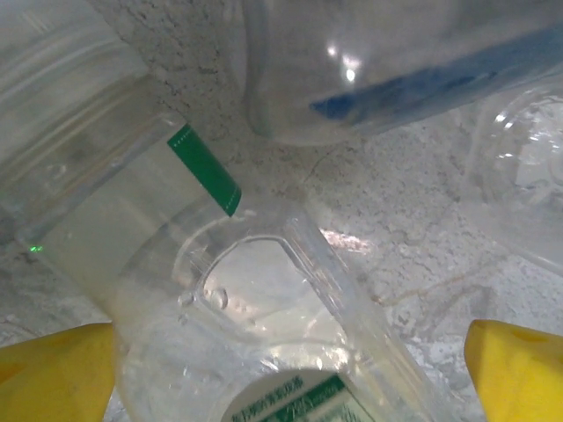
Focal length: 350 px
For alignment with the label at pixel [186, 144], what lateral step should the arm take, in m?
Left: 0.028 m
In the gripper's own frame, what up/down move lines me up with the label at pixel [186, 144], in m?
Up: 0.048 m
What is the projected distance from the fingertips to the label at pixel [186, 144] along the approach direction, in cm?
2.3 cm
